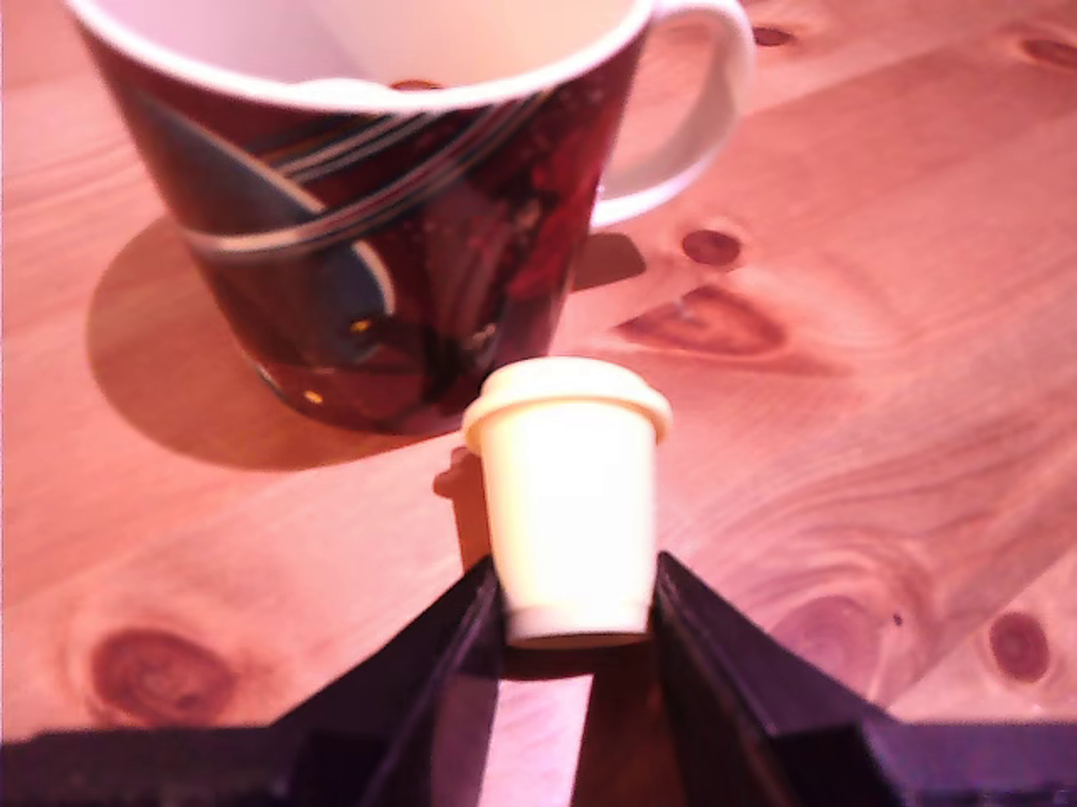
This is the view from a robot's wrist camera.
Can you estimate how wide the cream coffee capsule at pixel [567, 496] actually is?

2.8 centimeters

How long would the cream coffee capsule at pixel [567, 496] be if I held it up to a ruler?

4.4 centimeters

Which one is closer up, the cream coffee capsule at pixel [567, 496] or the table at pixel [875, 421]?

the cream coffee capsule

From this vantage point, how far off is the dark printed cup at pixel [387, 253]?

10.5 centimeters

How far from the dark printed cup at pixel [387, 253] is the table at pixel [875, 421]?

11.5 centimeters

